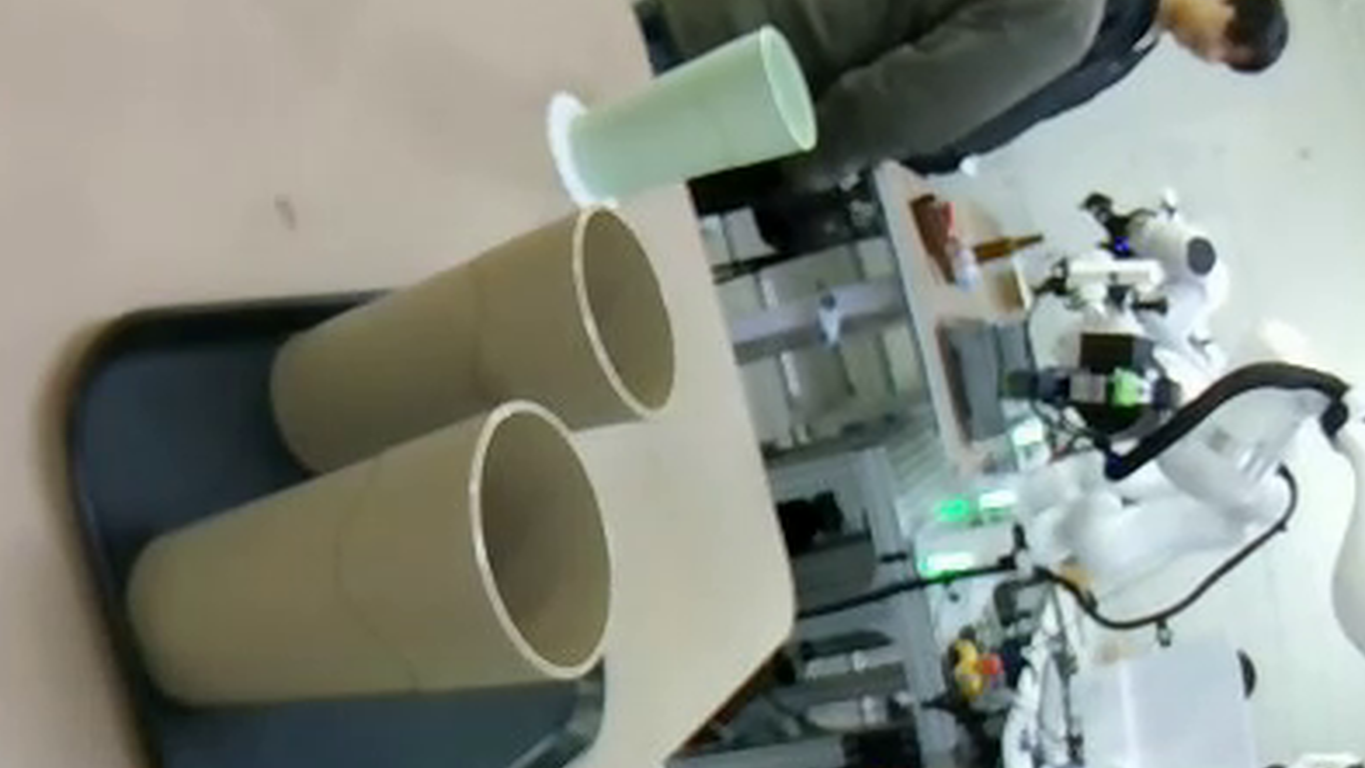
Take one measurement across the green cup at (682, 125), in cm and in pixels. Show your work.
Actual size ~ 6.6 cm
Opposite edges: (666, 75), (699, 173)
Apparent size = sqrt((699 - 666)**2 + (173 - 75)**2) = 103 px
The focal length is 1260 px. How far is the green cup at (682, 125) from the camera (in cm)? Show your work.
Depth = focal length * actual size / apparent size = 1260 * 6.6 / 103 = 80.7 cm
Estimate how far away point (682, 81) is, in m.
0.757
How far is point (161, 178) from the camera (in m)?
0.475
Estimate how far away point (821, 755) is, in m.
2.577
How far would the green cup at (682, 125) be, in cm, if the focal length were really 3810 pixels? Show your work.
Depth = focal length * actual size / apparent size = 3810 * 6.6 / 103 = 244.1 cm
